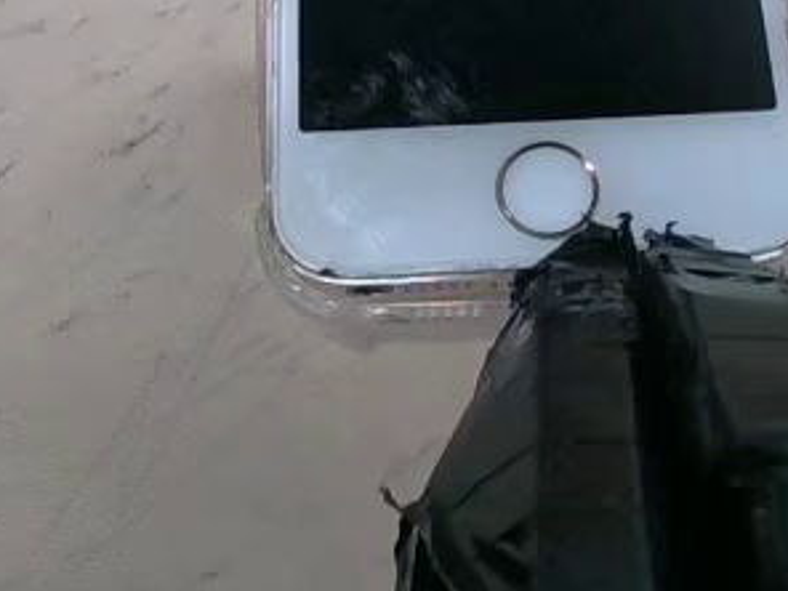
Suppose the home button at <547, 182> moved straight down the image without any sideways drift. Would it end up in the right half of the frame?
yes
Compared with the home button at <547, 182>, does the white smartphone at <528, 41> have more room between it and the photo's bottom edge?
yes
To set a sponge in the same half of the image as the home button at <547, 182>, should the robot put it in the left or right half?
right
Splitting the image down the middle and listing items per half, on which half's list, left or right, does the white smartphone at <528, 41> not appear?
left
